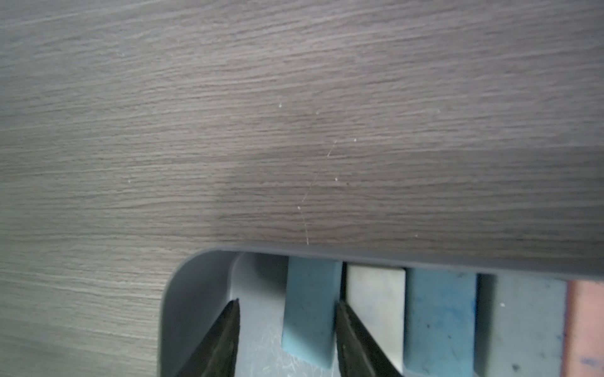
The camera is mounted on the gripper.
A straight line from the blue eraser @ (309, 310) to the spot at pixel (497, 337) would be 77 mm long.
The direct distance between the spot at pixel (397, 110) and the spot at pixel (187, 131) works out to 117 mm.
The depth of the spot at pixel (497, 337) is 86 mm.
Subtracting the depth of the spot at pixel (525, 131) from that of the spot at pixel (187, 131) gives 32 mm.
